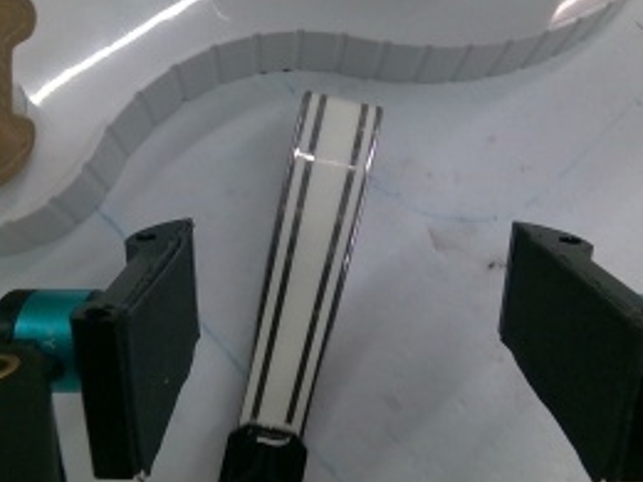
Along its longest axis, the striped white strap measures 69 millimetres.
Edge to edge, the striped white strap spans 15 millimetres.
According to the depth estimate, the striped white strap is 113 millimetres from the camera.
